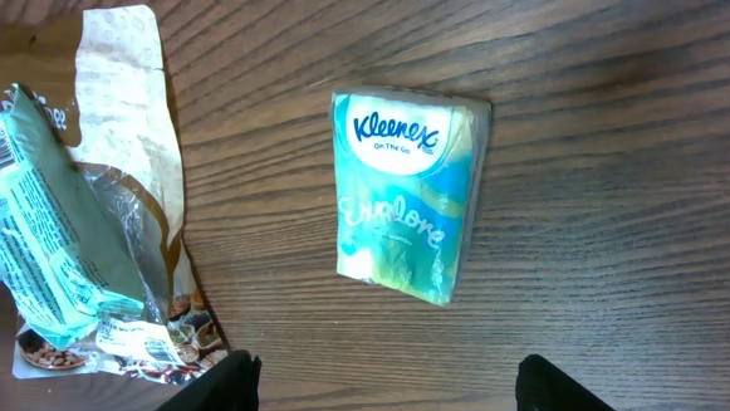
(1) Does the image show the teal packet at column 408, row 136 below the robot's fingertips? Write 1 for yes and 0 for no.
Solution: 0
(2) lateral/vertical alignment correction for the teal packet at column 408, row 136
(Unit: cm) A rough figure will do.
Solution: 0 cm to the right, then 4 cm up
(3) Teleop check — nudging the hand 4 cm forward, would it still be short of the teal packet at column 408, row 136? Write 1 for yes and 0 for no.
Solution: 1
